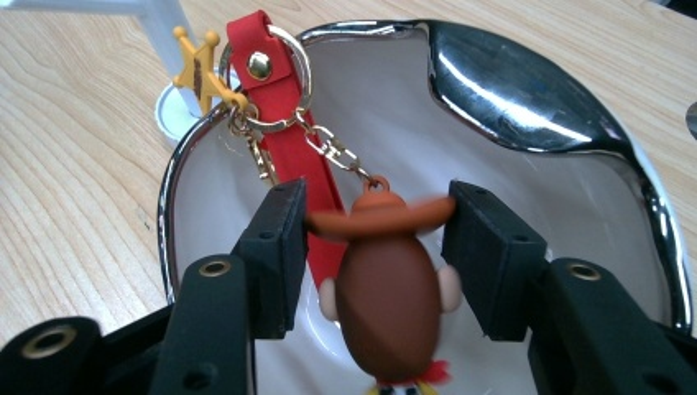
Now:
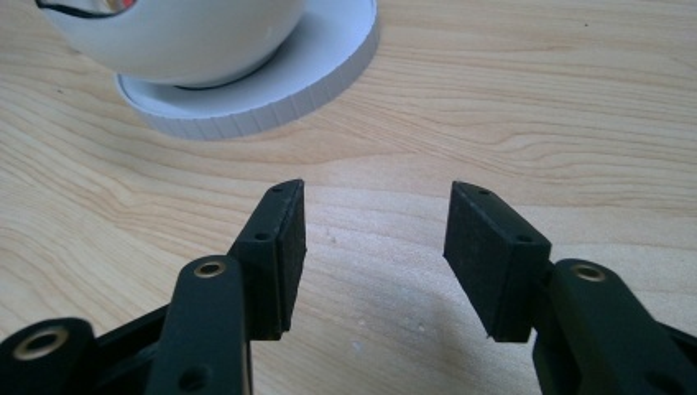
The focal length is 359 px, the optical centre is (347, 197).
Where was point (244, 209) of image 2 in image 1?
out of view
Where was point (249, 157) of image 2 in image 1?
out of view
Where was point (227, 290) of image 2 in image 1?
on the gripper
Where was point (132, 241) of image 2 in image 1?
out of view
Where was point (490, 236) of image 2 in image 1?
on the gripper
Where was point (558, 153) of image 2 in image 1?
out of view
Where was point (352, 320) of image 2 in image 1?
out of view
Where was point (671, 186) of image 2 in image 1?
out of view
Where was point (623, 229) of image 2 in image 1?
out of view
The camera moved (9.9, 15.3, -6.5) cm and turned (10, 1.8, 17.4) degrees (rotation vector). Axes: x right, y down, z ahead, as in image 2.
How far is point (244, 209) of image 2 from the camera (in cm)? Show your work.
In image 1: out of view, so can't triangulate
Depth by eye: about 16.0 cm
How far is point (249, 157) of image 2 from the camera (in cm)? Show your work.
In image 1: out of view, so can't triangulate
Depth by eye: about 17.9 cm
